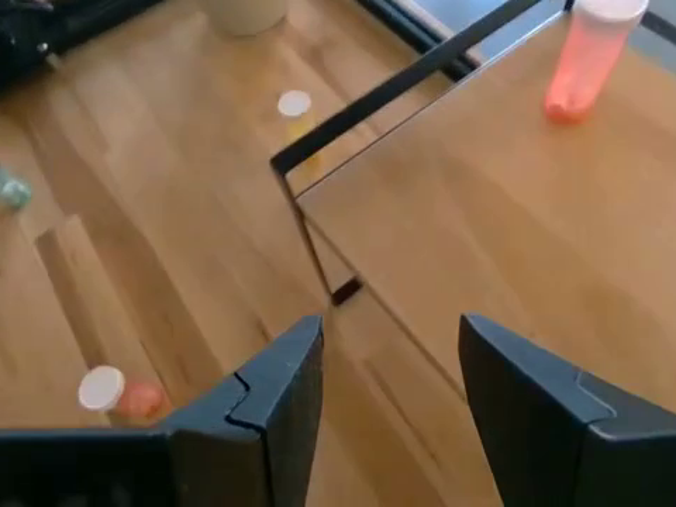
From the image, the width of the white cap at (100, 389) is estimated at 28 millimeters.
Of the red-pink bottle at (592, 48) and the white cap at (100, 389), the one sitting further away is the white cap.
